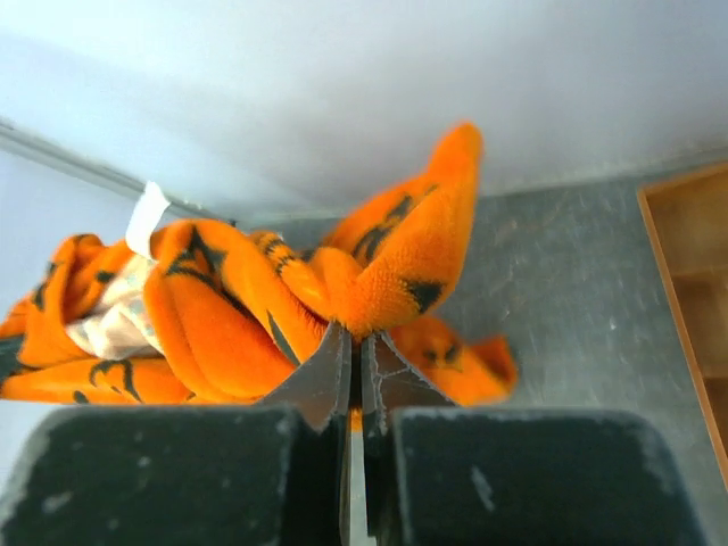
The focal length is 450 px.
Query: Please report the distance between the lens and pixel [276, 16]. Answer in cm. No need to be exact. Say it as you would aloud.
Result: thirty-five centimetres
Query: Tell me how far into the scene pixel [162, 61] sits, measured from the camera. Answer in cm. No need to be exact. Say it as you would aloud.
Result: forty-three centimetres
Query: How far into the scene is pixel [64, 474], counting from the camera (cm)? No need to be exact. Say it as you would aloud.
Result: three centimetres
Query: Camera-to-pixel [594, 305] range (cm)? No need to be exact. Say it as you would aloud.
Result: forty-five centimetres
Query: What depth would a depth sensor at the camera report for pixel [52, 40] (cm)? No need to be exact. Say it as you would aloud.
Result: forty-three centimetres
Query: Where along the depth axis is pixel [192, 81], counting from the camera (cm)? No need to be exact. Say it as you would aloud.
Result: forty-six centimetres
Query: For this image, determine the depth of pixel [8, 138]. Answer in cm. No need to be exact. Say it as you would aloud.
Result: sixty-eight centimetres
